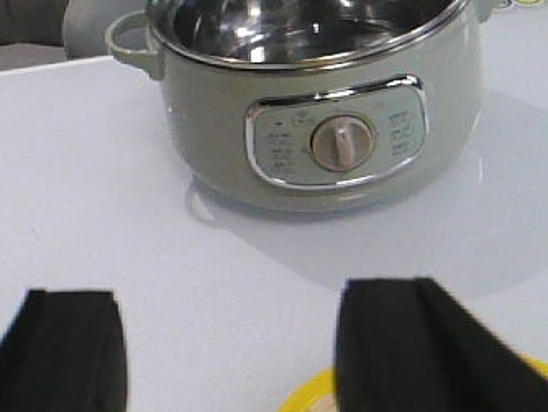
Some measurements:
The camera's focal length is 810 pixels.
In camera coordinates, the surface at x=450, y=283 has a depth of 21.4 inches.
The distance between the lens and the surface at x=174, y=273 is 22.8 inches.
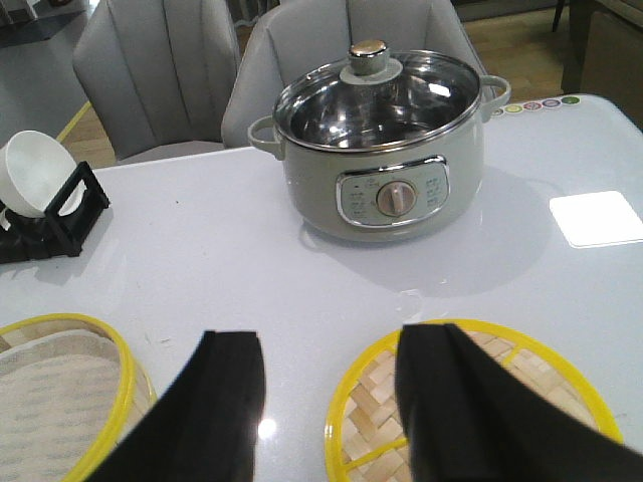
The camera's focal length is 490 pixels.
In camera coordinates, the surface at x=626, y=439 has a depth of 15.0 inches.
The distance between the lens and the surface at x=545, y=219 is 22.7 inches.
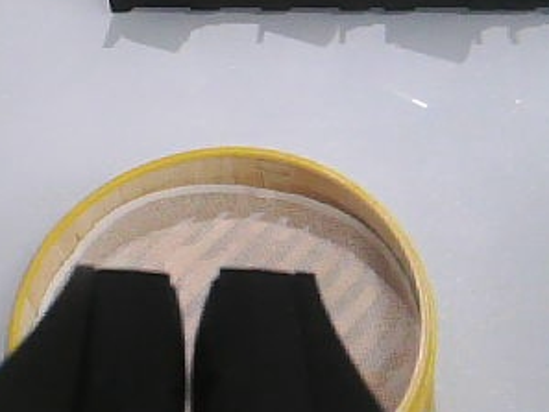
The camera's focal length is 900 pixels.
In camera coordinates, the surface at x=481, y=122 has a depth of 24.6 inches.
The distance between the lens and the surface at x=113, y=48 is 27.4 inches.
